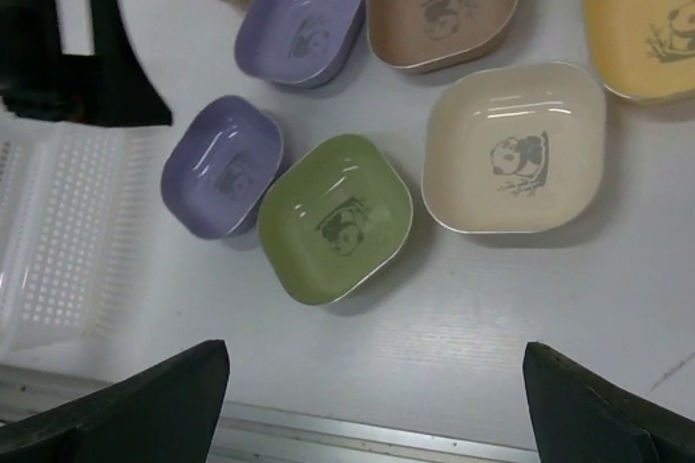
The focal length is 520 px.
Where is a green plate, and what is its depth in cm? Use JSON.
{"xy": [335, 217], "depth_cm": 50.4}
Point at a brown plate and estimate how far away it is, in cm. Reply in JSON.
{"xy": [432, 19], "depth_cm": 50.6}
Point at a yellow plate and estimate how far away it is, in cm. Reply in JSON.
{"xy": [671, 35], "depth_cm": 40.9}
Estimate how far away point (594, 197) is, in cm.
41.0
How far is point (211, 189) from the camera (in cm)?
58.1
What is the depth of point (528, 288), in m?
0.417
